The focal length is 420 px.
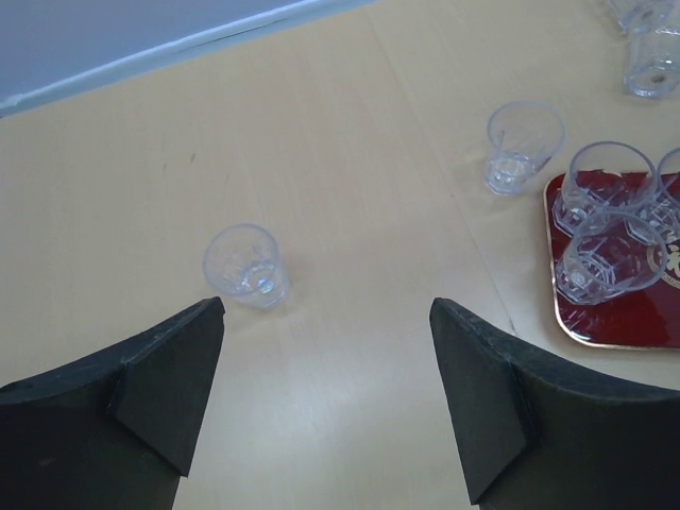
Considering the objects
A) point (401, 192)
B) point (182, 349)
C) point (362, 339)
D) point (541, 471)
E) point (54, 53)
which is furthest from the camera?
point (54, 53)

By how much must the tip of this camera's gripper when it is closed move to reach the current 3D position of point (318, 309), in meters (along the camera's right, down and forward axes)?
(-0.017, 0.029, 0.237)

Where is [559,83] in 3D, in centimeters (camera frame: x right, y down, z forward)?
(23.8, -19.5, 45.2)

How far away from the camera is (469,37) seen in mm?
492

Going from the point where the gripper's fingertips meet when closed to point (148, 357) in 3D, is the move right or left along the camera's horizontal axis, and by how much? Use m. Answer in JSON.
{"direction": "left", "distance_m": 0.039}

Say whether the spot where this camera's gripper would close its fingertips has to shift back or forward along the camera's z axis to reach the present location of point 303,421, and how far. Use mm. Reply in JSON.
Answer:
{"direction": "forward", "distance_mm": 202}

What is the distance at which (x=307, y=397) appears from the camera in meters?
0.36

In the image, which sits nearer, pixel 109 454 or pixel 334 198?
pixel 109 454

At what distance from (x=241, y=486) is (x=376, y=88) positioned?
1.395ft

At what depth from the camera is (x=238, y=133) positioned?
1.560 ft

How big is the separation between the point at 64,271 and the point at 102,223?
0.06m

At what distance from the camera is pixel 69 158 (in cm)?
49.2

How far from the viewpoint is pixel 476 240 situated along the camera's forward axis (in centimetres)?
39.4

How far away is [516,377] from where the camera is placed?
0.08m

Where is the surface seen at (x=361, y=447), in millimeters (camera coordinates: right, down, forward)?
(15, 152, 338)

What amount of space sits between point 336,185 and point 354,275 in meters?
0.10

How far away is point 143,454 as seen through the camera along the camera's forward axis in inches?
3.66

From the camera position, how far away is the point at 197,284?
41.1 cm

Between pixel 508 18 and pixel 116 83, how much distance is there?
0.50 m

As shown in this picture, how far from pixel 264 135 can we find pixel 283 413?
11.76 inches

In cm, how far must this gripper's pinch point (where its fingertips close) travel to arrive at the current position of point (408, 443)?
23.5

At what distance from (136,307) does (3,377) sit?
140mm

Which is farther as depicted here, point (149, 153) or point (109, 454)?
point (149, 153)

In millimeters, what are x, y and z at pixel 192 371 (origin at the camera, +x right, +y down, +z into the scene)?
(-44, 33, 122)

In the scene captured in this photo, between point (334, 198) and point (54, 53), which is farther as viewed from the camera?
point (54, 53)

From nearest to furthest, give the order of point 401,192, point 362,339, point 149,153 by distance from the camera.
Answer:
point 362,339, point 401,192, point 149,153

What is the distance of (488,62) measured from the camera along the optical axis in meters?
0.47
